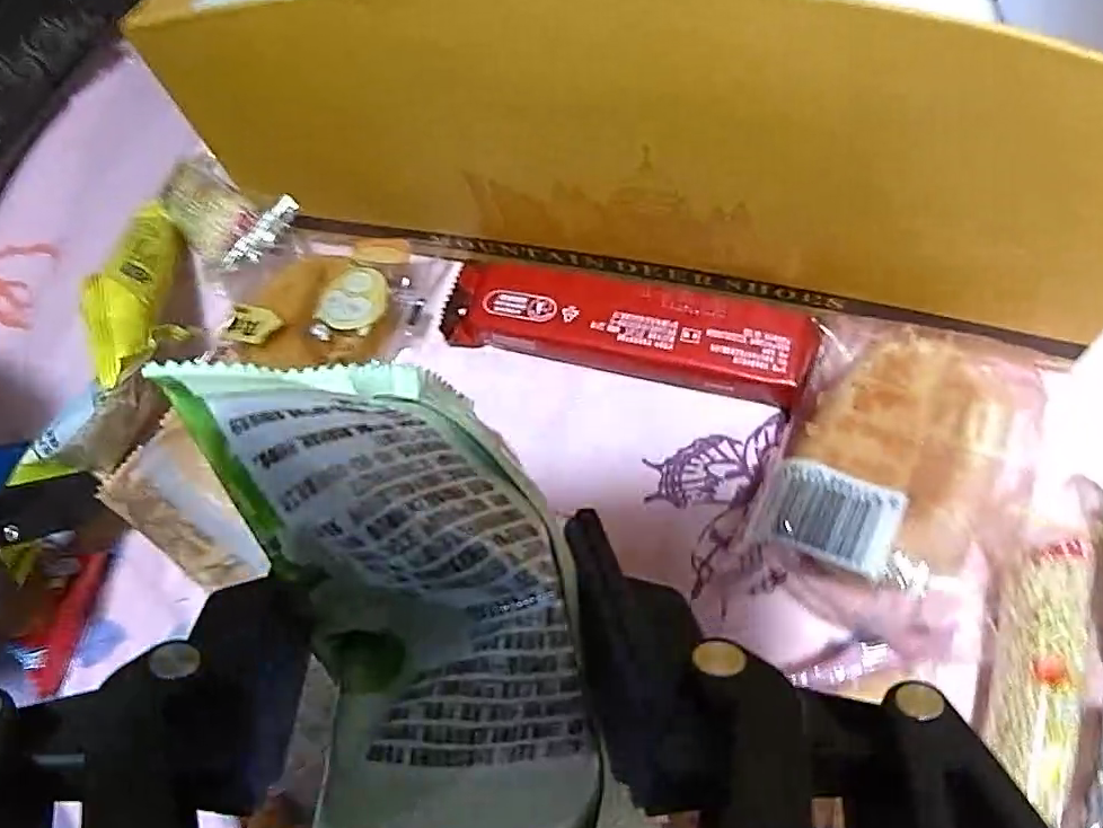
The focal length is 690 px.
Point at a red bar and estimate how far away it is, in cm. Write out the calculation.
Location: (636, 332)
Edges: (623, 375), (640, 283)
Apparent size = sqrt((640 - 623)^2 + (375 - 283)^2) = 94 px
Actual size: about 2.9 cm
Distance from the camera = focal length * actual size / apparent size = 690 * 2.9 / 94 = 21.3 cm
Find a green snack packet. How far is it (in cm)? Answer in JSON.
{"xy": [444, 609], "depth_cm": 9.7}
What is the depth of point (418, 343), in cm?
23.7
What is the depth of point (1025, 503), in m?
0.12
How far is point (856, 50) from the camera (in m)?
0.12
